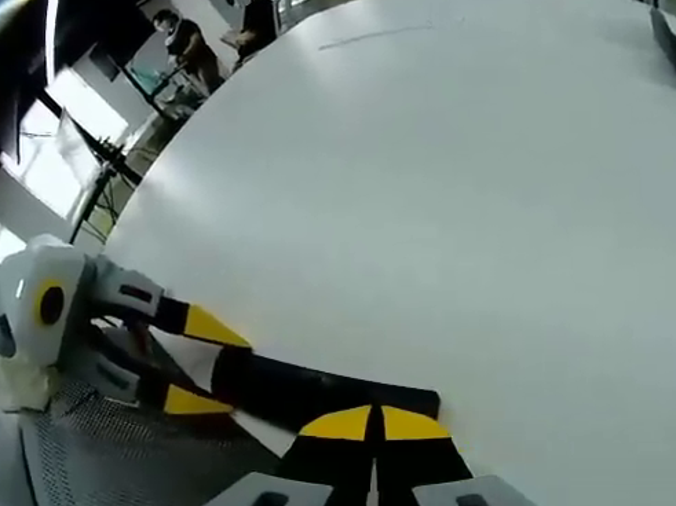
Depth to the surface at (342, 165), please. No need to be exact. ~246 mm
Compared with the remote at pixel (322, 396), is the surface at (280, 205) closer to the camera? nope
Could you work out the distance between the surface at (280, 205) and the remote at pixel (322, 396)? No need to be exact. ~173 mm
depth from camera for the surface at (298, 367)
No need to be exact. ~160 mm
distance camera the surface at (328, 428)
No need to be exact. ~75 mm
